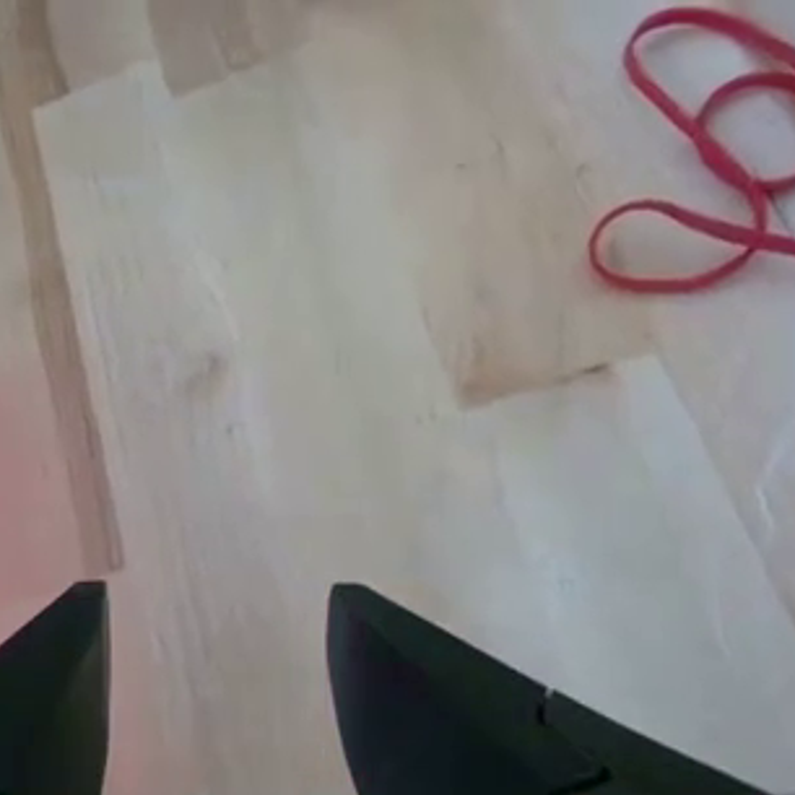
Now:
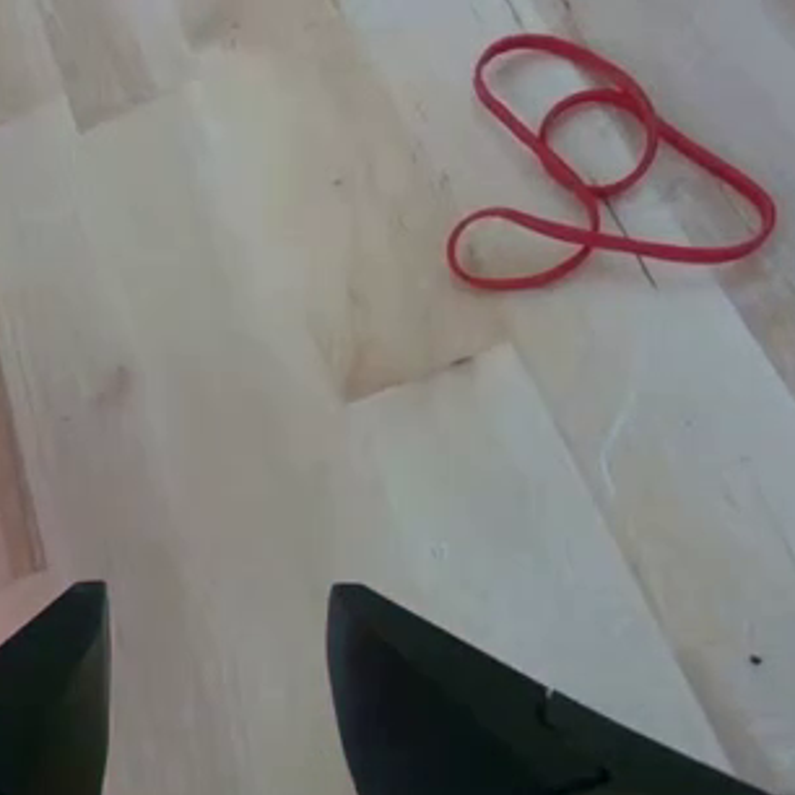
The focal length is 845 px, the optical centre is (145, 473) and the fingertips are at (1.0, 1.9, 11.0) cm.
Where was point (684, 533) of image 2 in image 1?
out of view
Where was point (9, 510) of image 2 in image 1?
[84, 500]
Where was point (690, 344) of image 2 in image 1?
out of view
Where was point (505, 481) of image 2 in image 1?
[646, 506]
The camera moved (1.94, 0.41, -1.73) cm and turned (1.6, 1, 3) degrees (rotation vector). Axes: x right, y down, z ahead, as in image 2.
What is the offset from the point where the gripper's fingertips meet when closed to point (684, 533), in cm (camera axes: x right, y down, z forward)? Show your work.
Same point in image 1: out of view, so can't triangulate
Depth ≈ 17.9 cm
Right of the camera ≈ 11.6 cm
Down from the camera ≈ 1.3 cm
Offset = (right, down, depth) - fingertips = (11.6, 1.3, 17.9) - (1.0, 1.9, 11.0) = (10.6, -0.6, 6.9) cm
Between the fingers? no
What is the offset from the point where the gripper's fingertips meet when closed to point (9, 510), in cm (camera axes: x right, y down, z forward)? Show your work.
Same point in image 1: (84, 500)
Lens distortion: small
With the camera's turn undone = (84, 500) rotated by (-1.6, -1, -3) degrees = (71, 527)
Shift in x = 71 - 9 = 62 px
Pixels from centre = 71 - 145 = -74 px
Depth = (focal length * move right - pixels from centre * move ahead) / shift = (845 * 1.94 - (-74) * (-1.73)) / 62 = (1639.3 - 128.02) / 62 = 1511.28 / 62 = 24.4 cm
Right of the camera = (x - centre x) * depth / focal length = (9 - 145) * 24.4 / 845 = -3.9 cm
Down from the camera = (y - centre y) * depth / focal length = (510 - 473) * 24.4 / 845 = 1.1 cm
Offset = (right, down, depth) - fingertips = (-3.9, 1.1, 24.4) - (1.0, 1.9, 11.0) = (-4.9, -0.8, 13.4) cm
Between the fingers? no
